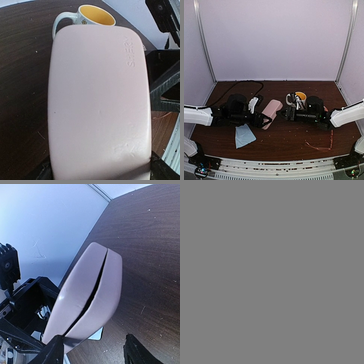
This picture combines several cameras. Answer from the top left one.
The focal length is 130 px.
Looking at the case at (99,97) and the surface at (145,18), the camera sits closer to the case at (99,97).
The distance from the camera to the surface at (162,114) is three hundred thirty-three millimetres.
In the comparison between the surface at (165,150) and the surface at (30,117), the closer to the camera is the surface at (30,117).
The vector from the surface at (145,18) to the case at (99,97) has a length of six hundred eighty-nine millimetres.
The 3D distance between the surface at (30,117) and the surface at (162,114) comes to three hundred fifty-one millimetres.
